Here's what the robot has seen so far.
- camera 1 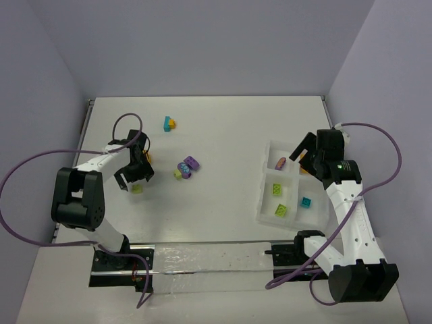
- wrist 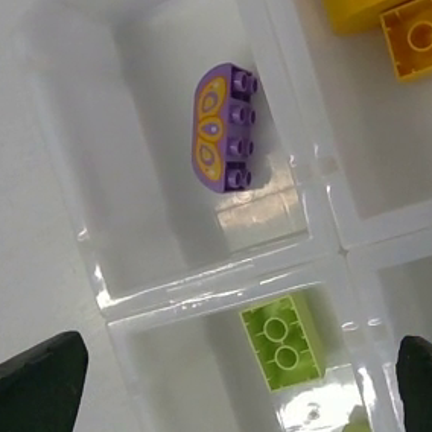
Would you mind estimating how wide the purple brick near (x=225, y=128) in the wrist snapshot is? Around 3.1 cm, I'd say.
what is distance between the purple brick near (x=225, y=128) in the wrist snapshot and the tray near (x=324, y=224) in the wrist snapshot roughly 8.5 cm
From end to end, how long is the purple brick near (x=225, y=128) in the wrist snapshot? I make the purple brick near (x=225, y=128) in the wrist snapshot about 6.1 cm.
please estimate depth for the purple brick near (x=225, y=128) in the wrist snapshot Depth: 29.3 cm.
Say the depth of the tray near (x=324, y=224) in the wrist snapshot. 24.0 cm or so.
